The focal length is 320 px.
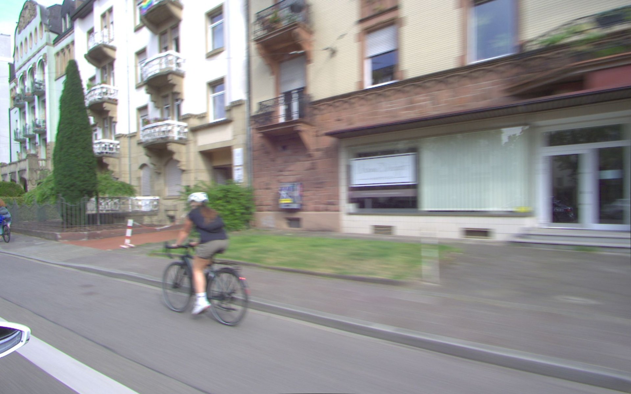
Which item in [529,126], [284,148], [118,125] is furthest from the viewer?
[118,125]

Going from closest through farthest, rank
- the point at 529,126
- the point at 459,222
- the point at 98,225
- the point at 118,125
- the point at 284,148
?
1. the point at 529,126
2. the point at 459,222
3. the point at 284,148
4. the point at 98,225
5. the point at 118,125

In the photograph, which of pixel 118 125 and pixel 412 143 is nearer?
pixel 412 143

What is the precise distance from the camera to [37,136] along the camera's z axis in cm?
3166

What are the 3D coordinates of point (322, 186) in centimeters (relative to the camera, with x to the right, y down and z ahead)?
(25, -64, 1276)

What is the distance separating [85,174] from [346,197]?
37.6 ft

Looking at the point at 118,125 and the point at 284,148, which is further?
the point at 118,125

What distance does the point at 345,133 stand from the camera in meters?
11.1

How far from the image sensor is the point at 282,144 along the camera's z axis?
1396 cm

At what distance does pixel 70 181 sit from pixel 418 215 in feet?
46.7

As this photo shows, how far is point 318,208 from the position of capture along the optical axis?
12.9 m

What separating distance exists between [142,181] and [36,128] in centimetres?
1728

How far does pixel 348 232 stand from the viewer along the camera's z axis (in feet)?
39.6

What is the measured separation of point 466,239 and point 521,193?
1.90 metres

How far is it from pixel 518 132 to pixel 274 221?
9472 mm

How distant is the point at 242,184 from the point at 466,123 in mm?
9358

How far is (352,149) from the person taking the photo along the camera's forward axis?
1234 cm

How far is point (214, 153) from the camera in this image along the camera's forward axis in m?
17.6

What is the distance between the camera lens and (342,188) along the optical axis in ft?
40.0

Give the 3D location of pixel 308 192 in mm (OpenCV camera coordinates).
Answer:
(-302, -406, 13158)

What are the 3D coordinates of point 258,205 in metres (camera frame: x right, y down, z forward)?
(-2.64, 0.08, 14.83)

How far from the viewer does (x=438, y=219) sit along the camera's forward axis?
10.2m

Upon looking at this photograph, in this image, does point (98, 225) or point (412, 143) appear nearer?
point (412, 143)
